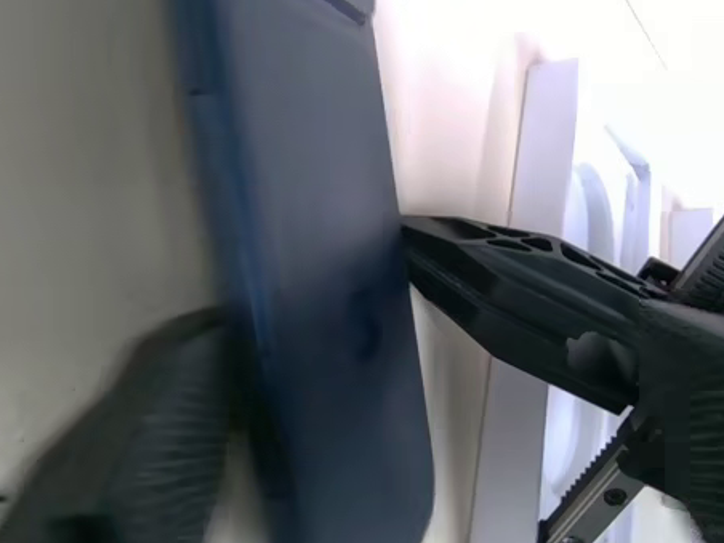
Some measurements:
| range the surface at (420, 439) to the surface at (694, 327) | 87 mm |
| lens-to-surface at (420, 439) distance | 157 mm |
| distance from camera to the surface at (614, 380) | 140 mm |
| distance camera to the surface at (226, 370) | 84 mm |
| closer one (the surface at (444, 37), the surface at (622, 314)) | The surface at (622, 314) |
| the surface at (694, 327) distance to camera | 83 mm |
